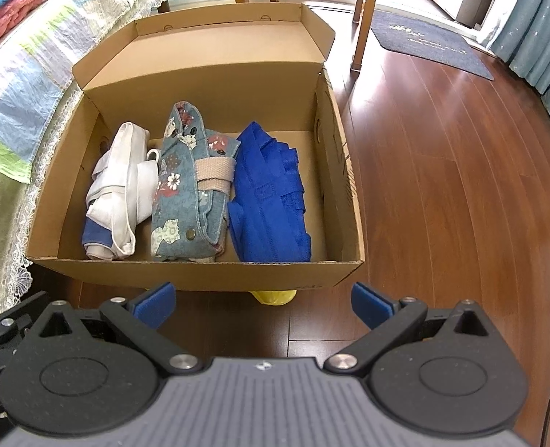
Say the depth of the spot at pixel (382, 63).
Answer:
I'd say 79.0 cm.
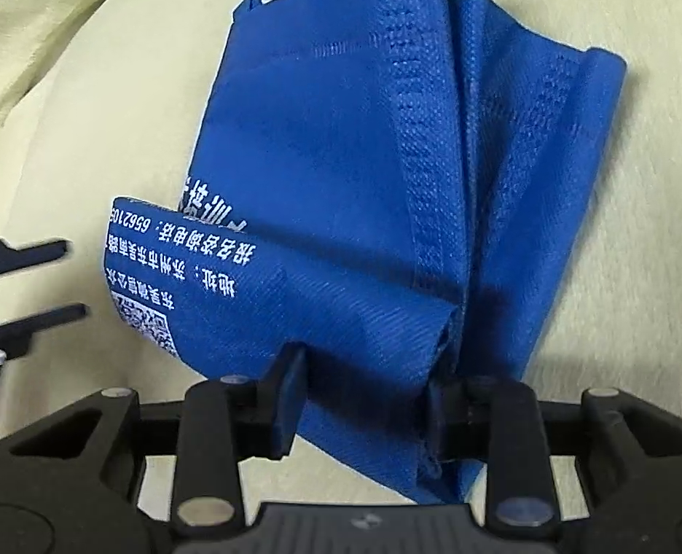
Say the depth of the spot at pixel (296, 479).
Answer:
I'd say 24.1 cm.
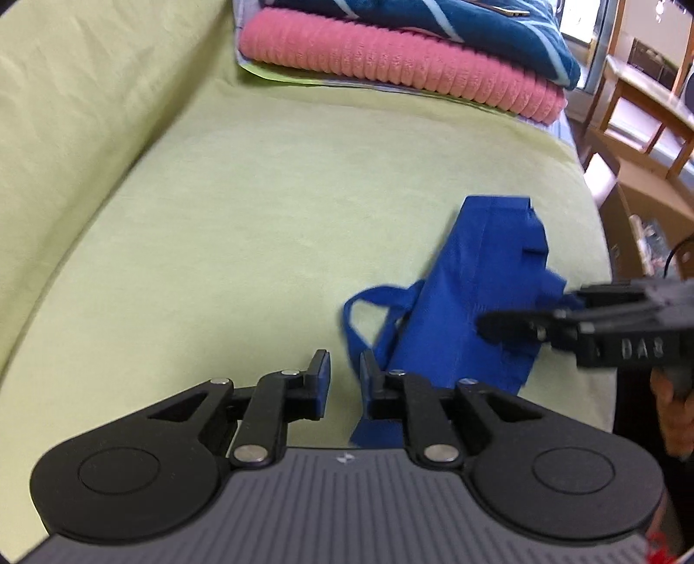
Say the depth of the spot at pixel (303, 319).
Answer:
I'd say 22.9 cm.
